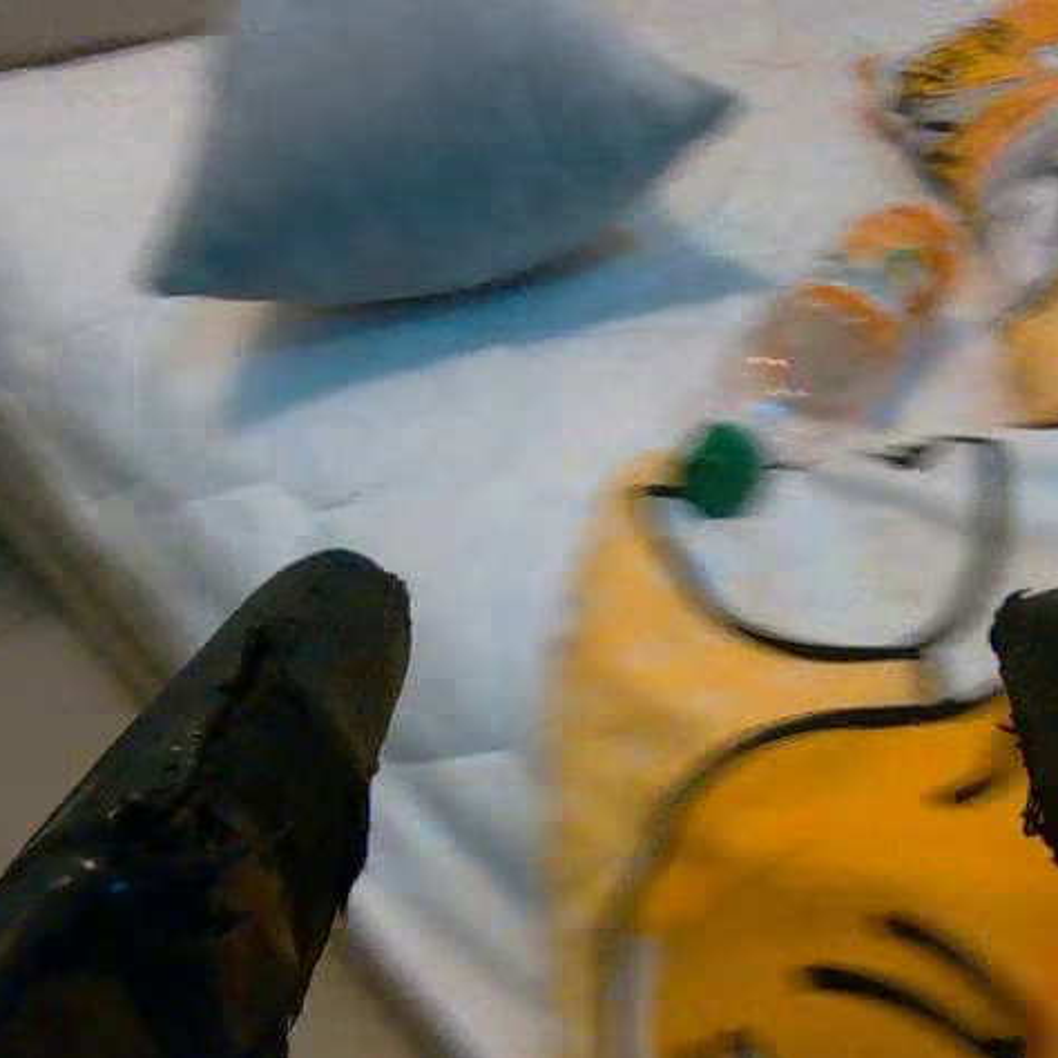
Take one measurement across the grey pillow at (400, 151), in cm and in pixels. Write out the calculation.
Real size ≈ 20.5 cm
Edge pixels: (202, 151), (677, 151)
Apparent size = 677 - 202 = 475 px
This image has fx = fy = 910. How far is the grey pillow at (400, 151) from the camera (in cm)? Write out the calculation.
Depth = focal length × real size / apparent size = 910 × 20.5 / 475 = 39.3 cm
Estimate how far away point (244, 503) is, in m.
0.408
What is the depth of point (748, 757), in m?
0.226
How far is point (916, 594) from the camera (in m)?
0.256
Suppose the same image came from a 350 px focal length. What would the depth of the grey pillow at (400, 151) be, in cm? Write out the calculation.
Depth = focal length × real size / apparent size = 350 × 20.5 / 475 = 15.1 cm
